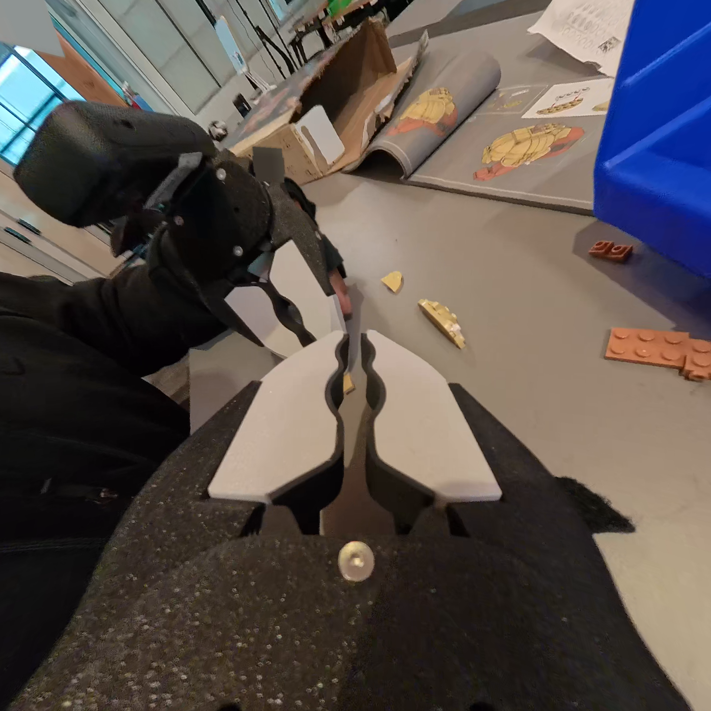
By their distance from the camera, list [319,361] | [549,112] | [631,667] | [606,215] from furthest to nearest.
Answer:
[549,112] → [606,215] → [319,361] → [631,667]

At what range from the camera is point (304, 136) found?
389 millimetres

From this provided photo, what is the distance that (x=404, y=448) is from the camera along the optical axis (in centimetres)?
7.4

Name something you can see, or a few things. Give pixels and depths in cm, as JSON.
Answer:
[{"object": "open instruction booklet", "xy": [500, 154], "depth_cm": 24.3}, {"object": "small brown brick", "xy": [613, 255], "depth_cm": 15.4}, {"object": "cardboard box", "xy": [346, 96], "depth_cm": 55.1}, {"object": "blue bin", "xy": [654, 134], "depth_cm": 11.9}, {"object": "yellow sub-assembly", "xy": [442, 323], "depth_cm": 17.4}]

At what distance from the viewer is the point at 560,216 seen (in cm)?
18.7

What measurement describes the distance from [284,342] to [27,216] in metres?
4.087

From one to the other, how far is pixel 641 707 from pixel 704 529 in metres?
0.100

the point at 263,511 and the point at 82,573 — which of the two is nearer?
the point at 263,511

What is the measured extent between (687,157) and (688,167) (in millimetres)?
31

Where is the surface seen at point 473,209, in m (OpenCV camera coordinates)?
(0.091, -0.113, 0.232)

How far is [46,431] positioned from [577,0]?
553mm

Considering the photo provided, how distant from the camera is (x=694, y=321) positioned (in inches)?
4.95

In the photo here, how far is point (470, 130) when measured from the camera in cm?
28.2

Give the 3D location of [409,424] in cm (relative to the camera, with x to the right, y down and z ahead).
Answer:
(1.4, 1.9, 8.1)

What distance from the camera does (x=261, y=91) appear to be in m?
2.059

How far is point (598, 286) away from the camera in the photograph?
15.4 centimetres

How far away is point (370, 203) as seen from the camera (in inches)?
12.62

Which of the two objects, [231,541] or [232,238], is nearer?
[231,541]
